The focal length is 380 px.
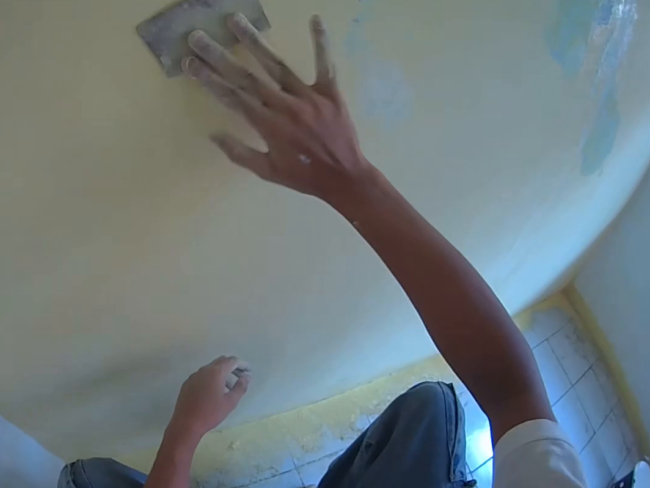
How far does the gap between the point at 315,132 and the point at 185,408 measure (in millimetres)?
405

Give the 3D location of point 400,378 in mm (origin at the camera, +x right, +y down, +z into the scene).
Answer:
(302, 485, 1323)

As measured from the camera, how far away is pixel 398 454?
1.707 ft

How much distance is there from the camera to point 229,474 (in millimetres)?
924

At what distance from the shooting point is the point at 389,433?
1.856ft

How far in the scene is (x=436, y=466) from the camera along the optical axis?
0.493 metres

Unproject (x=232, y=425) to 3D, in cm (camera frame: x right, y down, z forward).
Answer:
(-25.9, 53.9, 99.9)

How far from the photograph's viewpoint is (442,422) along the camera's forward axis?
1.770 feet

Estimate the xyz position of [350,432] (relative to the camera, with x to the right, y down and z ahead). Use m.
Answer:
(0.111, 0.607, 1.127)

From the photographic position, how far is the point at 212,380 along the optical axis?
0.499 meters

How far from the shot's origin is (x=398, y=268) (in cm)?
36.4

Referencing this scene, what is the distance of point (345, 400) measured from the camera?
119.3 centimetres

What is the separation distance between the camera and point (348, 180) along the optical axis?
0.346m

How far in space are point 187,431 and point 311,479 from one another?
0.731 metres

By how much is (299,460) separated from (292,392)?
0.752ft

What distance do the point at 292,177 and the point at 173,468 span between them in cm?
38.2

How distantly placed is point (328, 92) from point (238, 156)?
0.330 ft
